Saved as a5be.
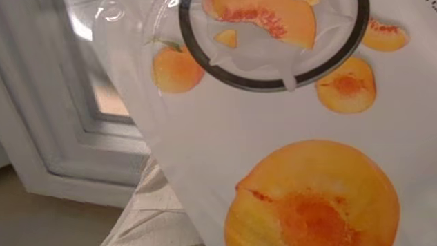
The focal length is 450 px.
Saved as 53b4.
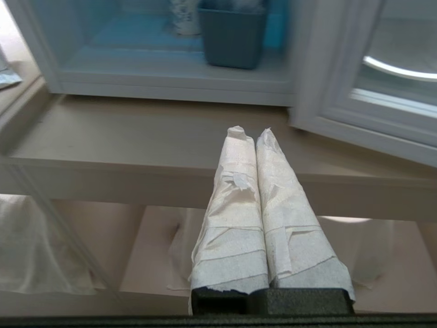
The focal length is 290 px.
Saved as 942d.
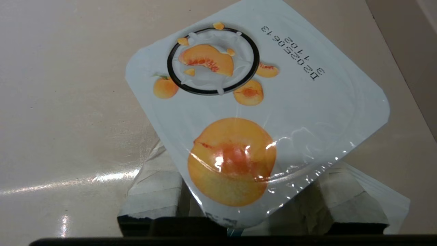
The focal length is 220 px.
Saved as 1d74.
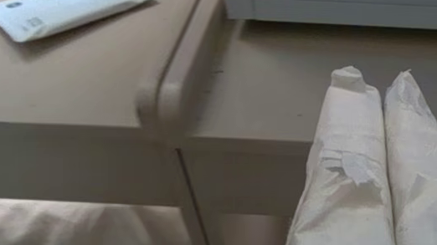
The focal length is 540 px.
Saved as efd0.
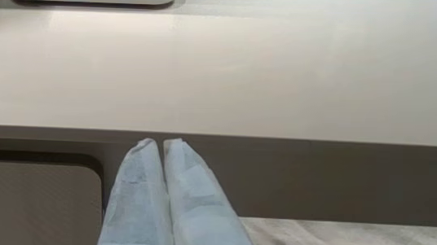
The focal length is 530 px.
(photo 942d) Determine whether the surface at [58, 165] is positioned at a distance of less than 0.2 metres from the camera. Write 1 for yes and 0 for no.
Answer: 1
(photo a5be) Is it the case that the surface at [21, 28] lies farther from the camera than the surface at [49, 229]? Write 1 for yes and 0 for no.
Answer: 0
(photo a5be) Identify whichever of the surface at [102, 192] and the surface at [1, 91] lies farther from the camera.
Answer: surface at [102, 192]
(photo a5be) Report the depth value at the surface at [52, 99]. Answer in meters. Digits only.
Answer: 0.328
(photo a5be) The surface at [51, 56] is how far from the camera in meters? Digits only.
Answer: 0.308
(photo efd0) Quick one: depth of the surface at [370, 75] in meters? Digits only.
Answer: 0.543
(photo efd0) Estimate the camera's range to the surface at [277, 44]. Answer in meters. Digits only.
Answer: 0.573
